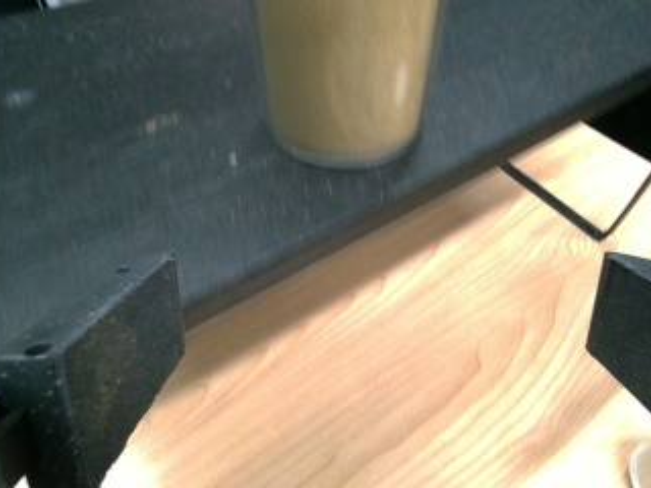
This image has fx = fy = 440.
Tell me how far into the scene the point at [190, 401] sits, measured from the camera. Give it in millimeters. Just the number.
291
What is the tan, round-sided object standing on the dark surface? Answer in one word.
Container
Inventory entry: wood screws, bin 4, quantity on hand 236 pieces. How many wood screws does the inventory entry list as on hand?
236 pieces
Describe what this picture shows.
A tan container stands on a dark raised surface above a light wood-grain surface, with black gripper fingers at the left and right edges.
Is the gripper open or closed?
It is open.
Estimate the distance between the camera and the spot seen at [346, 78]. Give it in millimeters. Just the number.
196
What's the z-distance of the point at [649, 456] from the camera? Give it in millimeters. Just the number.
261
